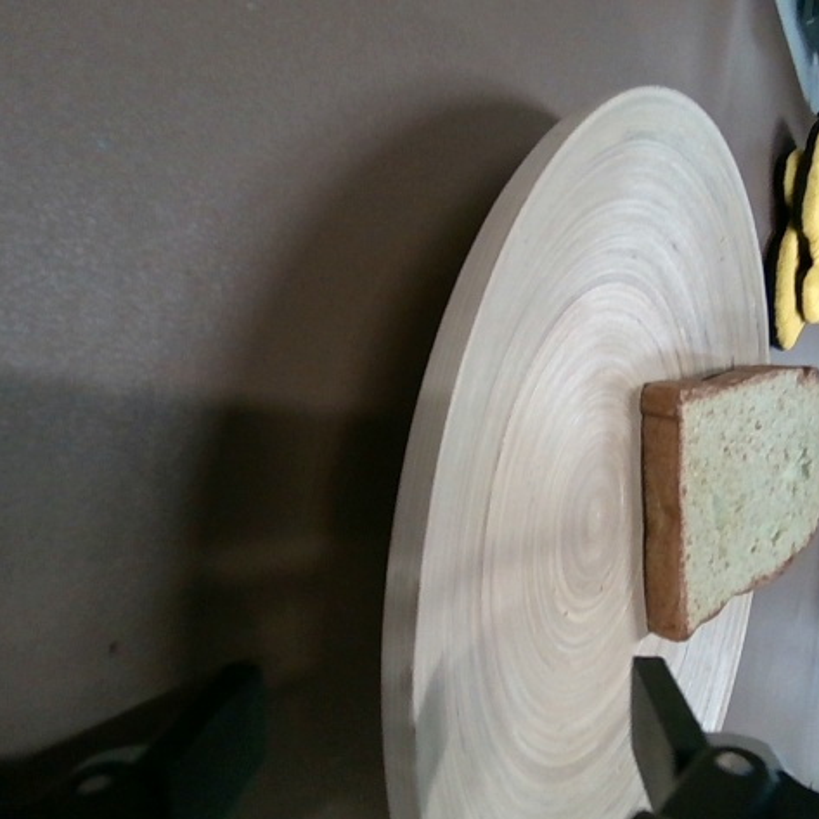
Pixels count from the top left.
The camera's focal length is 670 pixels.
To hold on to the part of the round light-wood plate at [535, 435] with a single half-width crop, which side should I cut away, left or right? left
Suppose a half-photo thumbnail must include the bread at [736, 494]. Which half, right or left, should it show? right
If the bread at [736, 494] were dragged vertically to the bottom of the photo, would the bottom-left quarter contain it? no
